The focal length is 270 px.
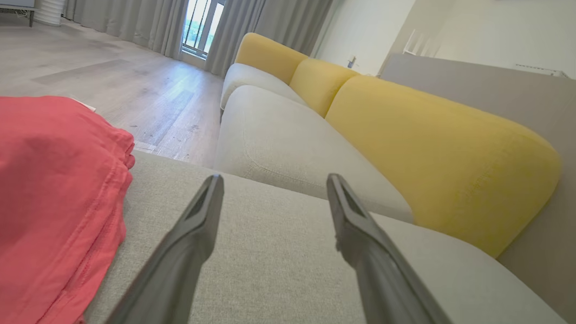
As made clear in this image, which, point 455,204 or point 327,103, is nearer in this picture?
point 455,204

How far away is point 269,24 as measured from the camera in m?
3.338

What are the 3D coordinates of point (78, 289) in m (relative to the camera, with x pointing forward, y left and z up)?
(0.170, 0.145, -0.089)

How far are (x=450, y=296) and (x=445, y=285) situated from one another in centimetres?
2.3

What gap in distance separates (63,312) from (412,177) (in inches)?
36.71

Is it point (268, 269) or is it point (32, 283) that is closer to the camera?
point (32, 283)

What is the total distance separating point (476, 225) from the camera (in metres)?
0.766

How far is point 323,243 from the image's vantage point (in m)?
0.351

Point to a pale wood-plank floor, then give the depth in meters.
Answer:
[90,71], 1.672 meters

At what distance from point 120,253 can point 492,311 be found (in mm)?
484

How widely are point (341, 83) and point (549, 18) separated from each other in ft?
3.343

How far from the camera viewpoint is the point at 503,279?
515 mm

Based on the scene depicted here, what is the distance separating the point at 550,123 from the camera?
86.1cm

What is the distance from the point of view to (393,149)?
1.037 m

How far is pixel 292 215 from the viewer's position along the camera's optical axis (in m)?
0.388

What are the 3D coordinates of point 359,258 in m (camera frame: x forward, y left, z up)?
(0.079, -0.021, -0.029)

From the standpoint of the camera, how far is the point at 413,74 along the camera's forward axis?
61.82 inches

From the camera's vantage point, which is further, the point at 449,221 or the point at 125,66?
the point at 125,66
